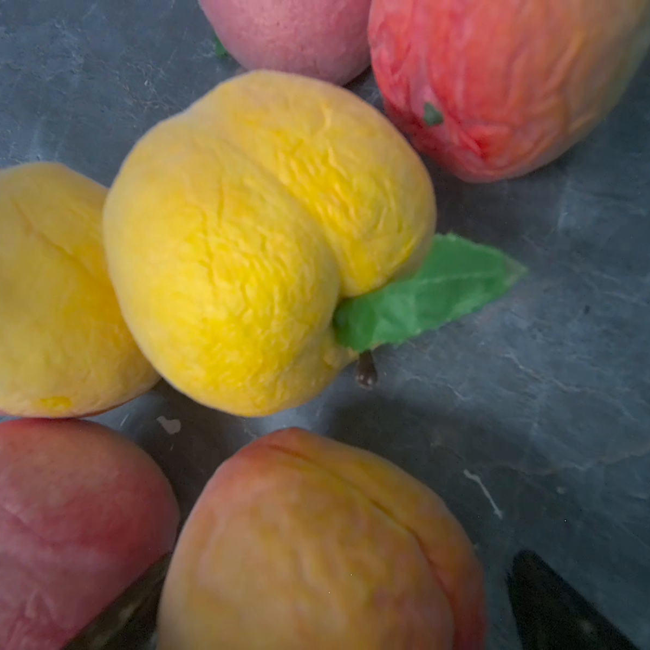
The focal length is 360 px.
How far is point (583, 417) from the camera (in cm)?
10.6
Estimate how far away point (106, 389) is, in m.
0.102
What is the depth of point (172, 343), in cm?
7.0
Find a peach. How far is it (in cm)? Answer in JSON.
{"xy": [323, 553], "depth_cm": 6.3}
